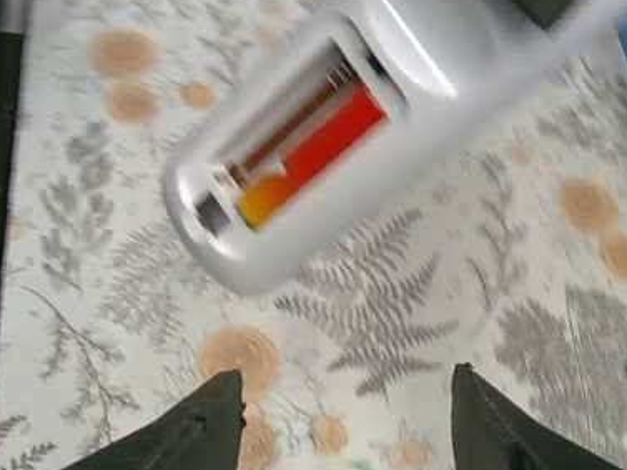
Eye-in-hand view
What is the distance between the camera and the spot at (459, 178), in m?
Roughly 0.402 m

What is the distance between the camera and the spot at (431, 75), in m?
Roughly 0.136 m

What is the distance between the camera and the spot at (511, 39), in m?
Roughly 0.130 m

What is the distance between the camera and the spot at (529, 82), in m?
Roughly 0.137 m

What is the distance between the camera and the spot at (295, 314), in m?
Roughly 0.342 m

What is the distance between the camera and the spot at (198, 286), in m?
Roughly 0.345 m

